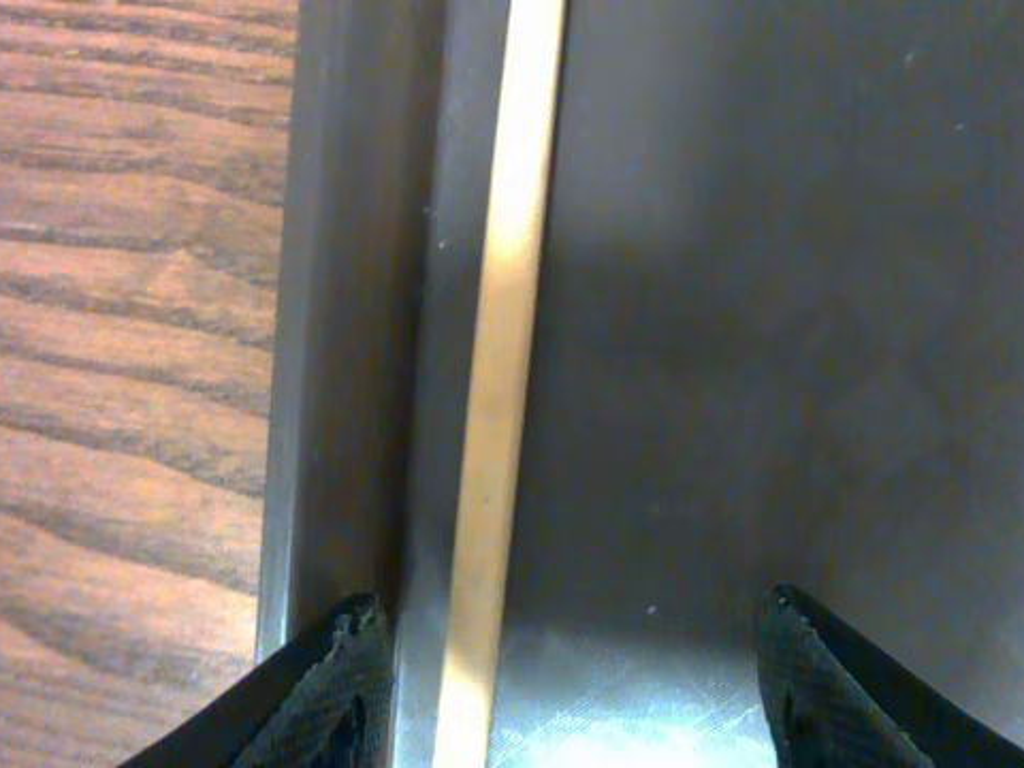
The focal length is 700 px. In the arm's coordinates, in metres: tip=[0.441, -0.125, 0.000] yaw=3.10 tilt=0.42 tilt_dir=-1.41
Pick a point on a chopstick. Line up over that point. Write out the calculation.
Chopstick: pixel (504, 321)
Where the gripper would land: (559, 613)
Gap right in the picture: about -0.008 m
Gap up in the picture: about 0.043 m
Picture right, in the arm's axes = (cos(yaw), sin(yaw)) = (cos(3.10), sin(3.10)) = (-0.999, 0.042)
Picture up, in the arm's axes = (-sin(yaw), cos(yaw)) = (-0.042, -0.999)
Move = gap right * picture right + gap up * picture up = -0.008 * (-0.999, 0.042) + 0.043 * (-0.042, -0.999) = (0.006, -0.043) m
Goal = tip + move = (0.441, -0.125) + (0.006, -0.043) = (0.447, -0.168) m
Length of the move = sqrt(0.006^2 + (-0.043)^2) = 0.043 m
Lined up before moving (within 0.02 m)? 0.043 >= 0.02, so no
